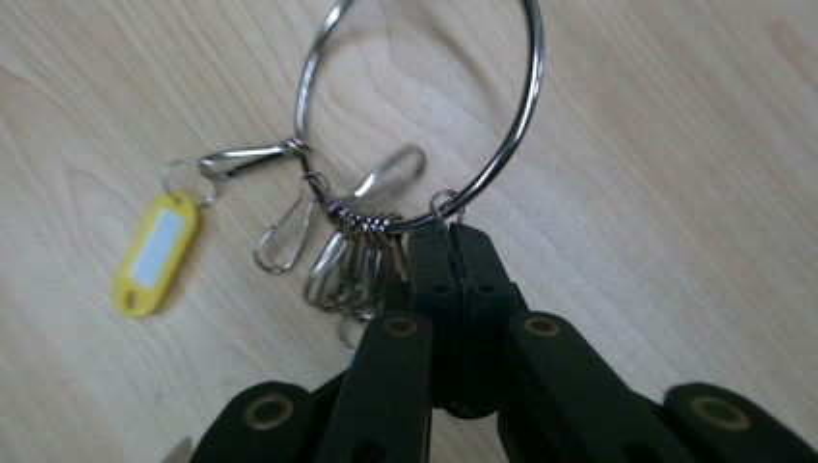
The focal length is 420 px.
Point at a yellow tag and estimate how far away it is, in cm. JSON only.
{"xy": [166, 232], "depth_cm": 14.6}
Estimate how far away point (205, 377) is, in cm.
14.7
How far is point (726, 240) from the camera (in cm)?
13.8
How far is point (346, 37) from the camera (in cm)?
15.0
